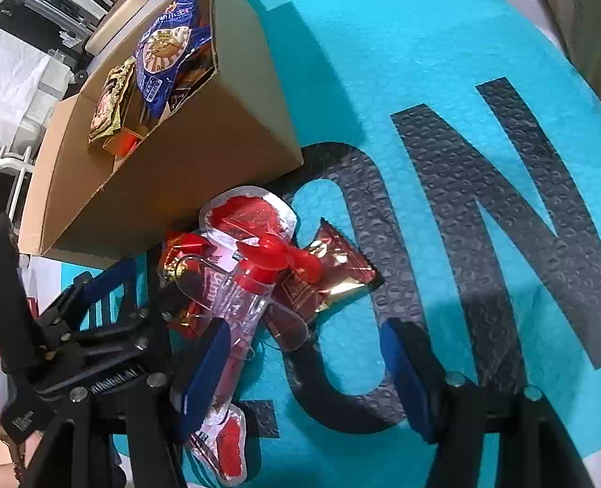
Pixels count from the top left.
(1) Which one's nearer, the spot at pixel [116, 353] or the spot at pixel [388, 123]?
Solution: the spot at pixel [116, 353]
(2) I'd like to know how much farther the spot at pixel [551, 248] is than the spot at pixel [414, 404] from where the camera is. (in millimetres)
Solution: 25mm
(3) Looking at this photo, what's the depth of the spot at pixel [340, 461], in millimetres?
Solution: 124mm
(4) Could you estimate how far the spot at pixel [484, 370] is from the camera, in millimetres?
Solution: 105mm
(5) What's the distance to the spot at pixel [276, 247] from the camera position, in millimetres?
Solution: 139mm
